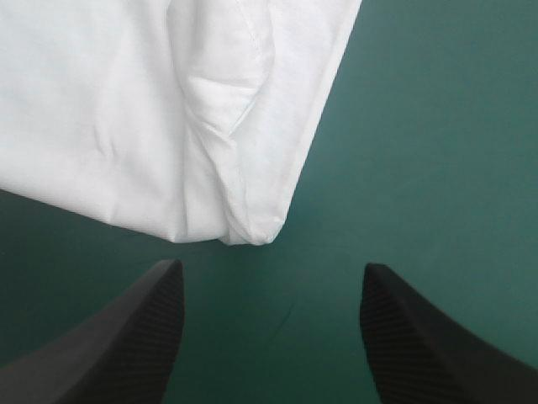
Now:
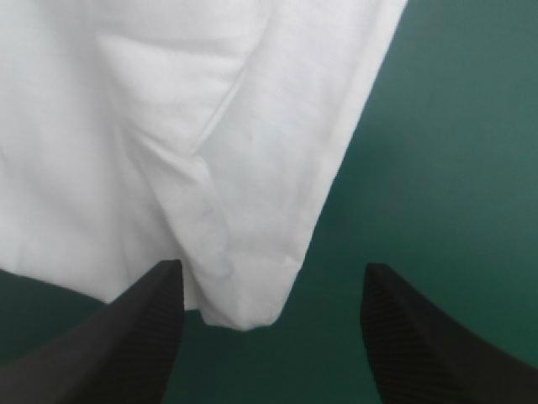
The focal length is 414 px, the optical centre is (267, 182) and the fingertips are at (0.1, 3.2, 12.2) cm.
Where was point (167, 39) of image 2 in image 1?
[222, 78]
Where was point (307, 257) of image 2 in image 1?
[287, 215]
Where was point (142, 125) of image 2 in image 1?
[206, 118]
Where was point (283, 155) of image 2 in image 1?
[273, 154]
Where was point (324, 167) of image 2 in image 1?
[296, 161]
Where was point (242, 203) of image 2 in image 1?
[250, 183]
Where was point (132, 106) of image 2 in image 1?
[203, 108]
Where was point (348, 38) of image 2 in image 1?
[307, 92]
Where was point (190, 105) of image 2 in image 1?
[231, 108]
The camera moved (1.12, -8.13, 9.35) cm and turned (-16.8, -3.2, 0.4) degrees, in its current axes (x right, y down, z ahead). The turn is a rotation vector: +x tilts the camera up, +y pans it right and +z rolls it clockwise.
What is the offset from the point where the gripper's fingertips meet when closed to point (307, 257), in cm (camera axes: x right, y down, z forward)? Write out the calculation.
Match in image 1: (287, 215)
Lens distortion: small
Without the rotation = (287, 215) rotated by (16.8, 3.2, -0.4) degrees = (311, 92)
Parallax in y = 92 - 257 = -165 px
Pixels from centre = 92 - 182 = -90 px
Depth = (focal length * move down - pixels from centre * move ahead) / parallax = (414 * (-8.13) - (-90) * 9.35) / (-165) = (-3365.82 - (-841.5)) / (-165) = -2524.32 / (-165) = 15.3 cm
Right of the camera = (x - centre x) * depth / focal length = (307 - 267) * 15.3 / 414 = 1.5 cm
Down from the camera = (y - centre y) * depth / focal length = (257 - 182) * 15.3 / 414 = 2.8 cm
Offset = (right, down, depth) - fingertips = (1.5, 2.8, 15.3) - (0.1, 3.2, 12.2) = (1.4, -0.4, 3.1) cm
Between the fingers? no
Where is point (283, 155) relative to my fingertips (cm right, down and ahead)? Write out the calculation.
Match in image 1: (273, 154)
Lens distortion: small
Without the rotation = (273, 154) rotated by (16.8, 3.2, -0.4) degrees = (297, 25)
Parallax in y = 25 - 155 = -130 px
Pixels from centre = 25 - 182 = -157 px
Depth = (focal length * move down - pixels from centre * move ahead) / parallax = (414 * (-8.13) - (-157) * 9.35) / (-130) = (-3365.82 - (-1467.95)) / (-130) = -1897.87 / (-130) = 14.6 cm
Right of the camera = (x - centre x) * depth / focal length = (283 - 267) * 14.6 / 414 = 0.6 cm
Down from the camera = (y - centre y) * depth / focal length = (155 - 182) * 14.6 / 414 = -1.0 cm
Offset = (right, down, depth) - fingertips = (0.6, -1.0, 14.6) - (0.1, 3.2, 12.2) = (0.5, -4.2, 2.4) cm
Between the fingers? no
